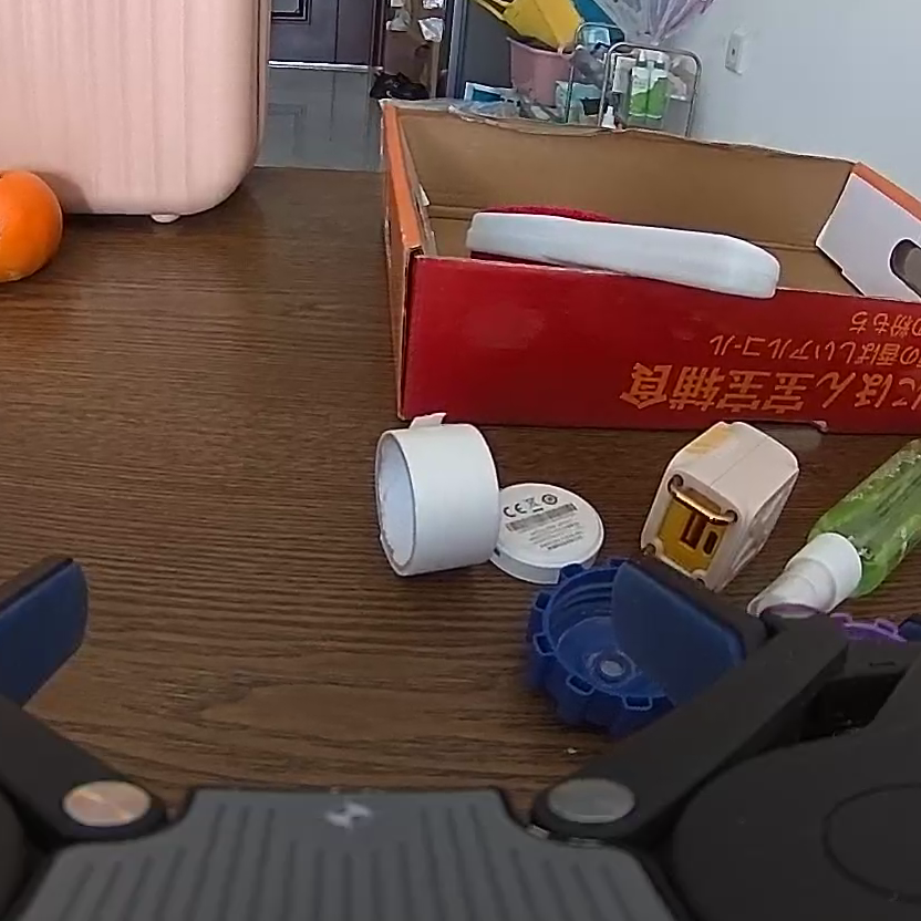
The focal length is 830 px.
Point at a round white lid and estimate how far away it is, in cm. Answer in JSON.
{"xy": [550, 528], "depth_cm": 25.7}
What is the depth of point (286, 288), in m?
0.42
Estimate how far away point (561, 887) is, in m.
0.05
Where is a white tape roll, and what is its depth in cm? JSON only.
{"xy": [433, 473], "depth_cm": 23.0}
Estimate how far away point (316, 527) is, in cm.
26.9
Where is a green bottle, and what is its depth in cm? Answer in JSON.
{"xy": [857, 542], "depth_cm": 22.6}
